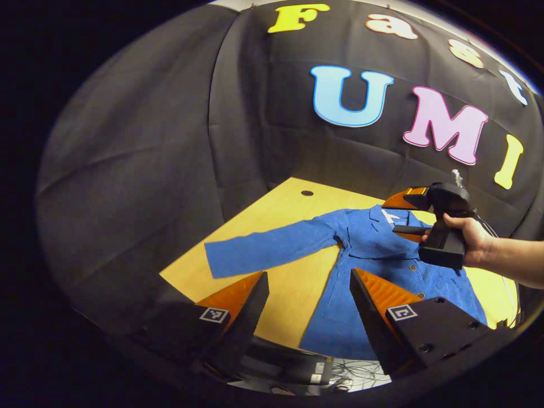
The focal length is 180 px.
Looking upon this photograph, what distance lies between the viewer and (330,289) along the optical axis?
29.5 cm

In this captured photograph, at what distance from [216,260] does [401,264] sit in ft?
1.44

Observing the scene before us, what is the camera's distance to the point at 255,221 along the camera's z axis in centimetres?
50.2

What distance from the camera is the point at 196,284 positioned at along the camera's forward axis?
0.32m

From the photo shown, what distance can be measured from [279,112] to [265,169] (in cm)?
32.2

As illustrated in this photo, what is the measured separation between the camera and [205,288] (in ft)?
1.02

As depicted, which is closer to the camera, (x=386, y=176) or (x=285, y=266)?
(x=285, y=266)

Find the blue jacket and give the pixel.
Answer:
(374, 271)

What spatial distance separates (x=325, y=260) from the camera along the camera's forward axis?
0.38 meters

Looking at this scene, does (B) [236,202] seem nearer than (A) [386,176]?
No

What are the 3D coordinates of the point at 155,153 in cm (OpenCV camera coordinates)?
(-39.2, -18.7, 48.4)

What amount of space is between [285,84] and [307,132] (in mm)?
262

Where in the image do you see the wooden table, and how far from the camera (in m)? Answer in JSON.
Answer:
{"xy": [284, 204], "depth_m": 0.592}

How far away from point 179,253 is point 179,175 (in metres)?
0.34

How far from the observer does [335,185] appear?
0.76 m

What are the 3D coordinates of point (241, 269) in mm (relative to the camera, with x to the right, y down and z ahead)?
(-70, 155, 358)

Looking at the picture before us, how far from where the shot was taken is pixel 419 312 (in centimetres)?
5.0

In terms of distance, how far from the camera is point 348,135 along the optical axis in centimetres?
60.9

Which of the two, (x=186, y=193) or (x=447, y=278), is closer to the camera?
(x=447, y=278)
